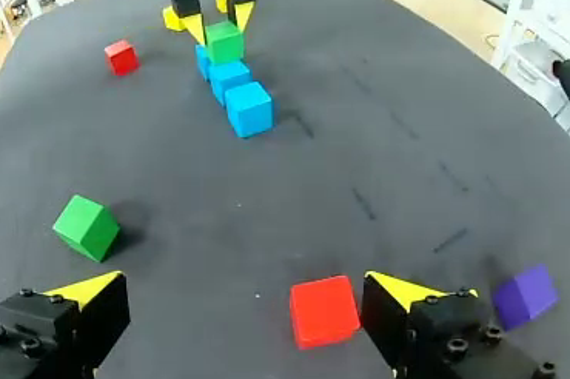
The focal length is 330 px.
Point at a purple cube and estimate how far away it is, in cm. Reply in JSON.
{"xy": [518, 308], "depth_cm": 13.5}
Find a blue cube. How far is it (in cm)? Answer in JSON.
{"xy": [248, 103], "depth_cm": 25.2}
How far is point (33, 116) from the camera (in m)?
0.32
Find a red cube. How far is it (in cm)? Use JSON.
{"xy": [324, 305], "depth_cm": 14.7}
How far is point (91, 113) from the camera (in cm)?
30.9
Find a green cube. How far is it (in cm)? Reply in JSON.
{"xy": [87, 227], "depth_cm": 18.5}
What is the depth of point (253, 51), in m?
0.36
